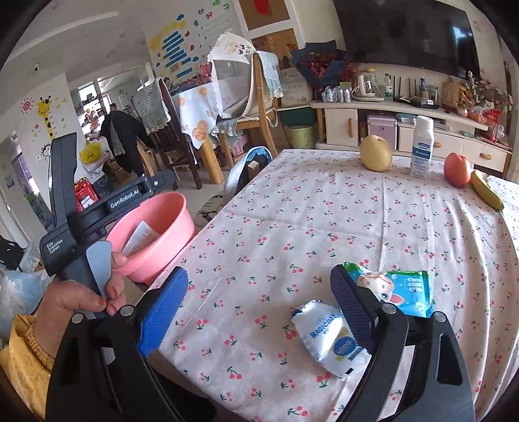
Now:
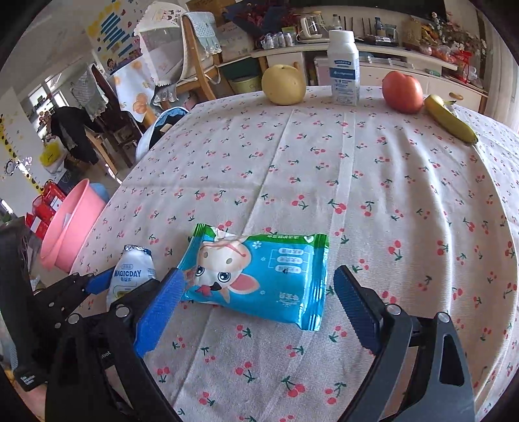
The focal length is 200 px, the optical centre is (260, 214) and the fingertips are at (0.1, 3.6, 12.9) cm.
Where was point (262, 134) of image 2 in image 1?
[368, 195]
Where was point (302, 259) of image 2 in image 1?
[421, 284]
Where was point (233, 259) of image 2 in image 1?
[385, 285]
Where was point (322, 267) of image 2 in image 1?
[428, 289]
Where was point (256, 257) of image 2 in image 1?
[396, 283]
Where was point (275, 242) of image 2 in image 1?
[404, 275]
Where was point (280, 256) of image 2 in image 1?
[409, 283]
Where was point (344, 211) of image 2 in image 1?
[433, 257]
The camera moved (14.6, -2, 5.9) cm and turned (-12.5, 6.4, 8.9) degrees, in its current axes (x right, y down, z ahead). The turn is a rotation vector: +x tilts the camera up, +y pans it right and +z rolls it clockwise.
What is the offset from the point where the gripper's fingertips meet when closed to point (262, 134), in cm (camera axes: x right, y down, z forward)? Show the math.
Match in image 1: (368, 195)
Lens distortion: too large to triangulate
Depth ≈ 27.4 cm
Right of the camera ≈ 0.2 cm
Down from the camera ≈ -11.6 cm
From the fingertips = (right, down, depth) - fingertips = (0.2, -11.6, 27.4) - (0.1, 3.6, 12.9) = (0.1, -15.2, 14.5) cm
Between the fingers? no
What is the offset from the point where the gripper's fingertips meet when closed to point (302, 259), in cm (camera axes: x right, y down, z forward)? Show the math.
Match in image 1: (421, 284)
Lens distortion: too large to triangulate
Depth ≈ 13.7 cm
Right of the camera = (x - centre x) × depth / focal length = (302 - 260) × 13.7 / 200 = 2.9 cm
Down from the camera = (y - centre y) × depth / focal length = (259 - 214) × 13.7 / 200 = 3.1 cm
From the fingertips = (right, down, depth) - fingertips = (2.9, 3.1, 13.7) - (0.1, 3.6, 12.9) = (2.8, -0.5, 0.8) cm
Between the fingers? maybe
